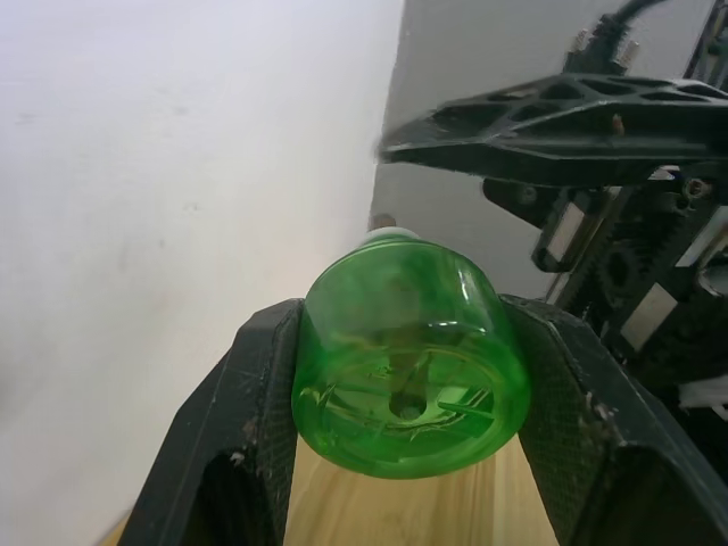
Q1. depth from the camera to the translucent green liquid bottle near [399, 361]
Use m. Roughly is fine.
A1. 0.08 m

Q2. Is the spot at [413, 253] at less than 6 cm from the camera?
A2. no

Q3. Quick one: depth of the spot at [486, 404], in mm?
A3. 78 mm

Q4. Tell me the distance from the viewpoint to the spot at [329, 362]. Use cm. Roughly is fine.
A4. 8 cm

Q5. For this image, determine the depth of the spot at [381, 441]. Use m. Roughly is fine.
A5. 0.08 m

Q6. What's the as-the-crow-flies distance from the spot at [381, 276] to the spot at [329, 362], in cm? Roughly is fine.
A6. 2 cm

